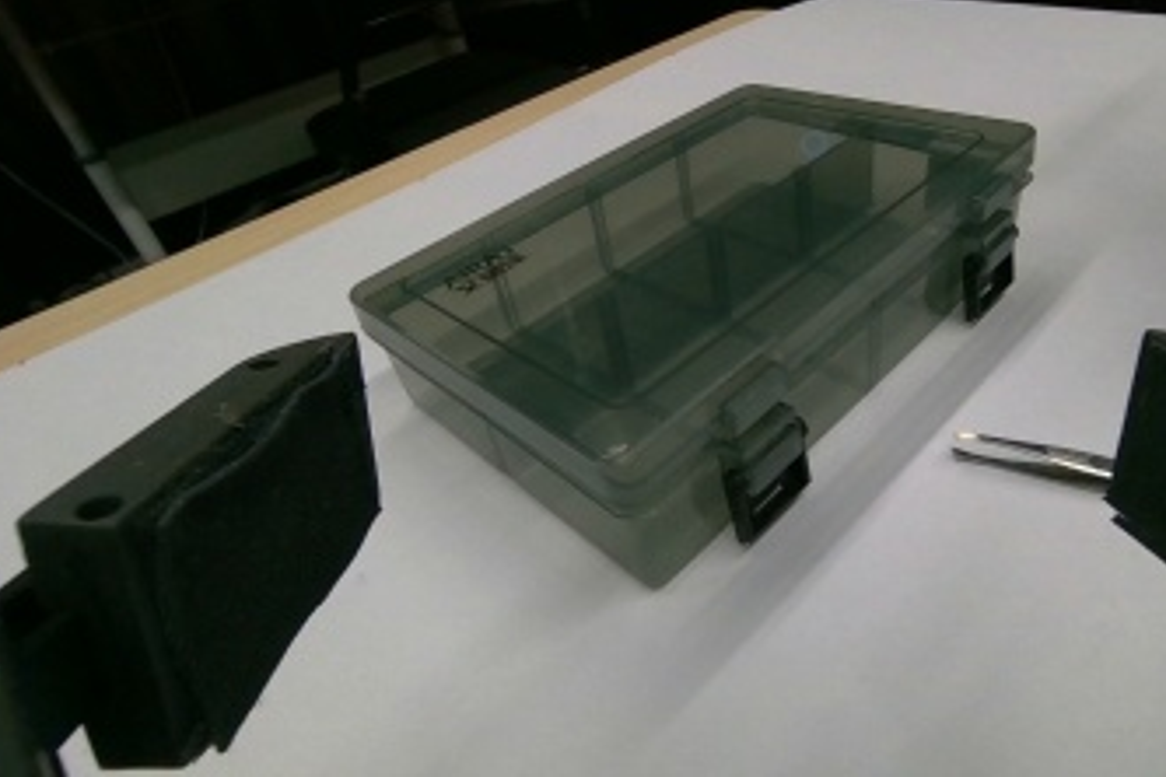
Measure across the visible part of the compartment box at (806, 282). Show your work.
Actual span ≈ 20.1 cm
Edges: (477, 450), (1027, 170)
Span in pixels = √((1027 - 477)² + (450 - 170)²) = 617 px
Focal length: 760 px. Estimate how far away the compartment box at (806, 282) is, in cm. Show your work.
Distance from the camera = focal length × actual span / span in pixels = 760 × 20.1 / 617 = 24.8 cm
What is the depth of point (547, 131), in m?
0.454
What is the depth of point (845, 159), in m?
0.295
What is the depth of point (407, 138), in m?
1.105
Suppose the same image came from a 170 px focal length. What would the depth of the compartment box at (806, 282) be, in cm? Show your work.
Distance from the camera = focal length × actual span / span in pixels = 170 × 20.1 / 617 = 5.5 cm
